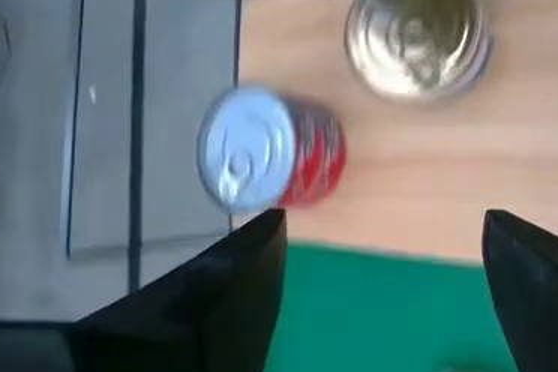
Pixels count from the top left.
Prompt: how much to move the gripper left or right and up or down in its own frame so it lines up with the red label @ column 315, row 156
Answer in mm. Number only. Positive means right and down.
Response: [-27, 54]

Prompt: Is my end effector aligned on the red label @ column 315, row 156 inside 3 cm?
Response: no

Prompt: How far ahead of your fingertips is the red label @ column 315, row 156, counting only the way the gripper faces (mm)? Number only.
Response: 194

